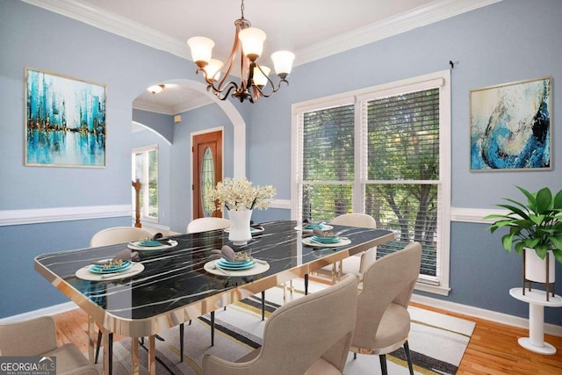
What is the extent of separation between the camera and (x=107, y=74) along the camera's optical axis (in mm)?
3090

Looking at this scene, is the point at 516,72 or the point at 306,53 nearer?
the point at 516,72

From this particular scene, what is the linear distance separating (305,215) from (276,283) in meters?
2.78

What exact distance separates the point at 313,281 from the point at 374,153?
166cm

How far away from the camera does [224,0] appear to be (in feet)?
9.02

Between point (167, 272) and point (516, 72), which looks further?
point (516, 72)

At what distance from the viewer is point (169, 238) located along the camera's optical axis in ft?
6.40

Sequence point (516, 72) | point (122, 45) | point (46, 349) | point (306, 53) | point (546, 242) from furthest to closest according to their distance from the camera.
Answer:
1. point (306, 53)
2. point (122, 45)
3. point (516, 72)
4. point (546, 242)
5. point (46, 349)

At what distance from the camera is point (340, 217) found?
114 inches

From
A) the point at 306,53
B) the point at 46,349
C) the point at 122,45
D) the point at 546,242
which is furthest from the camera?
the point at 306,53

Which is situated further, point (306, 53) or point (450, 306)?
point (306, 53)

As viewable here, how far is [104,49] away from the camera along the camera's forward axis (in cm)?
306

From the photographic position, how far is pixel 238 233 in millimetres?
1764

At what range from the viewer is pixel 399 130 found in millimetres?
3146

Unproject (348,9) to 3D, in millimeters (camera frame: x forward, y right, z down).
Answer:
(2895, 636, -1687)

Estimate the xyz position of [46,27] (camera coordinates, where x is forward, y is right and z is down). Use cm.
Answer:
(271, -208, -141)

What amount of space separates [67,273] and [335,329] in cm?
107

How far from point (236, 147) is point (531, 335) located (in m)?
3.92

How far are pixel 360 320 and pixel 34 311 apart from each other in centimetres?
289

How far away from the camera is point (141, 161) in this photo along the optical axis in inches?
302

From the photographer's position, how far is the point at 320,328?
2.97 feet

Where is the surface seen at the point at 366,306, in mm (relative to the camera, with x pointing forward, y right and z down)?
(1320, 370, 512)

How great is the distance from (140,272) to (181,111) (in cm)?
558
